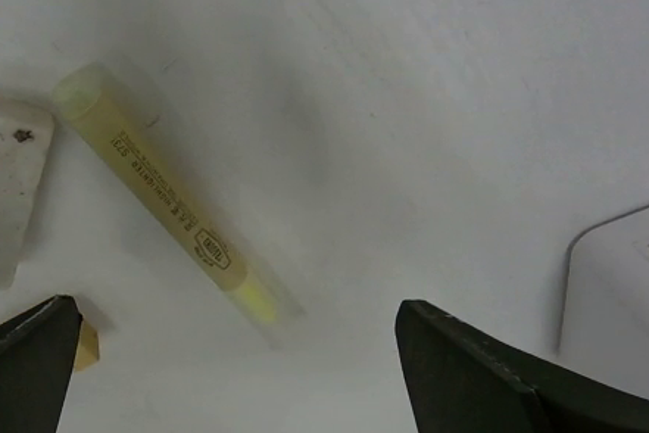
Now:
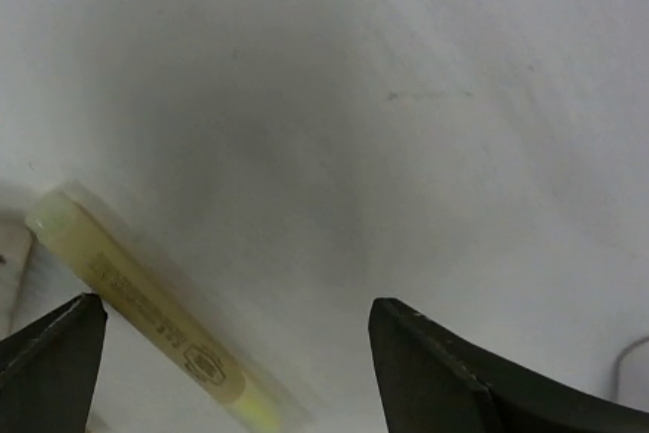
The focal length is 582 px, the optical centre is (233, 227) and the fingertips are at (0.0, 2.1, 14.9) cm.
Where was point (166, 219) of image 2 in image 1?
[181, 101]
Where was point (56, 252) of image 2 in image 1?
[80, 130]
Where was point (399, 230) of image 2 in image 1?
[388, 118]
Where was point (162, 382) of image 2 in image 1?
[169, 270]
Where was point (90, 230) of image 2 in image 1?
[112, 109]
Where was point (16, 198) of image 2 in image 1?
[42, 76]
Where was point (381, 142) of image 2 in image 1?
[377, 27]
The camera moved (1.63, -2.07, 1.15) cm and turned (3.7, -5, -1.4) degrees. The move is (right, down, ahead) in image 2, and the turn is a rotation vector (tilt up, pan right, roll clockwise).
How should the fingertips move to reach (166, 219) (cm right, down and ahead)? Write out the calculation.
In image 1: (181, 101)
Lens distortion: small
With the camera's turn undone = (181, 101) rotated by (-3.7, 5, 1.4) degrees = (235, 140)
Parallax in y = 140 - 219 = -79 px
Pixels from centre = 140 - 227 = -87 px
Depth = (focal length × move down - pixels from centre × move ahead) / parallax = (582 × (-2.07) - (-87) × 1.15) / (-79) = (-1204.74 - (-100.05)) / (-79) = -1104.69 / (-79) = 14.0 cm
Right of the camera = (x - centre x) × depth / focal length = (166 - 233) × 14.0 / 582 = -1.6 cm
Down from the camera = (y - centre y) × depth / focal length = (219 - 227) × 14.0 / 582 = -0.2 cm
From the fingertips = (right, down, depth) - fingertips = (-1.6, -0.2, 14.0) - (0.0, 2.1, 14.9) = (-1.6, -2.3, -0.9) cm
Between the fingers? no
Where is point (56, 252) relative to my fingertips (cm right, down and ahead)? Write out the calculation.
In image 1: (80, 130)
Lens distortion: small
With the camera's turn undone = (80, 130) rotated by (-3.7, 5, 1.4) degrees = (136, 167)
Parallax in y = 167 - 252 = -85 px
Pixels from centre = 167 - 227 = -60 px
Depth = (focal length × move down - pixels from centre × move ahead) / parallax = (582 × (-2.07) - (-60) × 1.15) / (-85) = (-1204.74 - (-69)) / (-85) = -1135.74 / (-85) = 13.4 cm
Right of the camera = (x - centre x) × depth / focal length = (56 - 233) × 13.4 / 582 = -4.1 cm
Down from the camera = (y - centre y) × depth / focal length = (252 - 227) × 13.4 / 582 = 0.6 cm
From the fingertips = (right, down, depth) - fingertips = (-4.1, 0.6, 13.4) - (0.0, 2.1, 14.9) = (-4.1, -1.5, -1.5) cm
Between the fingers? no
